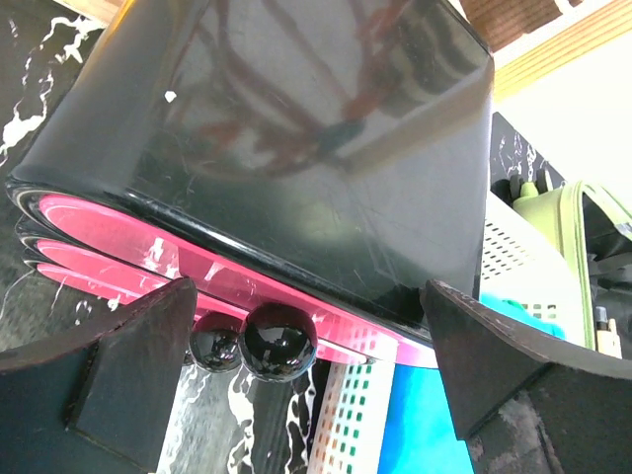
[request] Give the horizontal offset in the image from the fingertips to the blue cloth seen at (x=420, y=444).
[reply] right 69 millimeters
